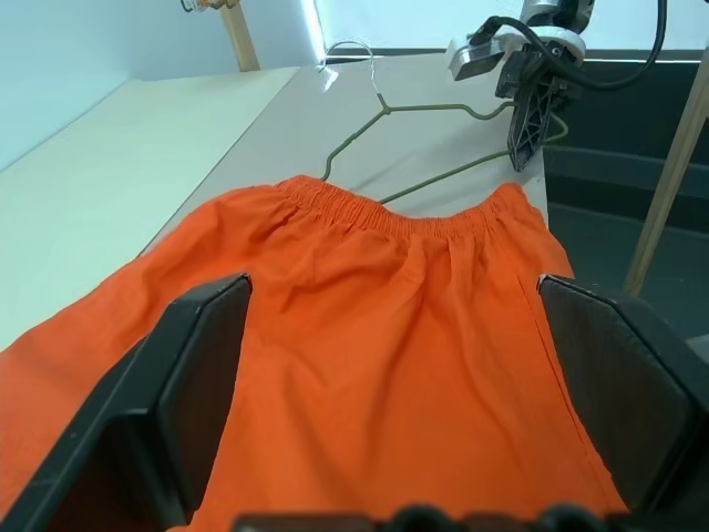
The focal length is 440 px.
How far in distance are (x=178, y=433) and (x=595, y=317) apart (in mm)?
76

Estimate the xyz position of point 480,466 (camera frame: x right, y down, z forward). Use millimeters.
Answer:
(72, 118, 250)

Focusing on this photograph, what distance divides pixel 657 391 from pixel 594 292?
0.077 ft

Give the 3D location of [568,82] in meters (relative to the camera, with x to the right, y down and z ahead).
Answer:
(0.185, -0.157, 0.378)

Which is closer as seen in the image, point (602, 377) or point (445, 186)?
point (602, 377)

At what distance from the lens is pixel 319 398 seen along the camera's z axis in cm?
29.5

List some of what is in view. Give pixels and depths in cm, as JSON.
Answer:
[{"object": "shorts", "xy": [376, 333], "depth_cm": 32.0}]

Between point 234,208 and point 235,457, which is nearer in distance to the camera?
point 235,457

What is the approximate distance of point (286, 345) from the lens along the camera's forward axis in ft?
1.10

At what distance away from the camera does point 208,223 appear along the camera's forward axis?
0.38 metres

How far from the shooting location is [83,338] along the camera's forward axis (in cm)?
36.0

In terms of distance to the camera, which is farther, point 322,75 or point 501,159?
point 322,75

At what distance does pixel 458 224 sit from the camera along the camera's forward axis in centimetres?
38.5

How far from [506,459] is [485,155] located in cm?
32.7

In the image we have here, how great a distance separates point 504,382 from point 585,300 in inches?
8.29

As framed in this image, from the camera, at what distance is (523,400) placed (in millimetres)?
270

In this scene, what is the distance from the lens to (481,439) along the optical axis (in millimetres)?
260

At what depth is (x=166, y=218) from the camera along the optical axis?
0.50m
